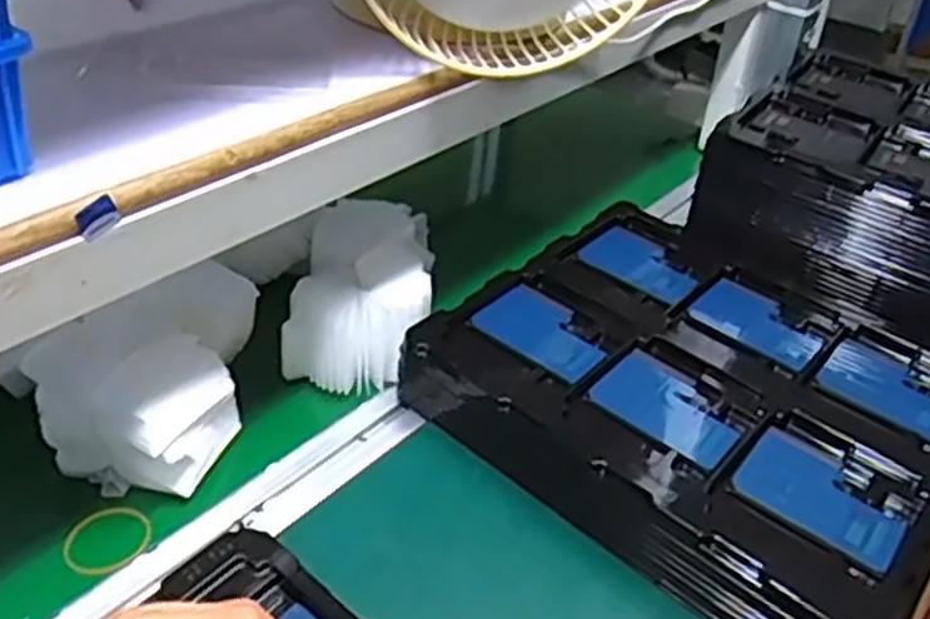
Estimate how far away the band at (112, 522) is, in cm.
51.3
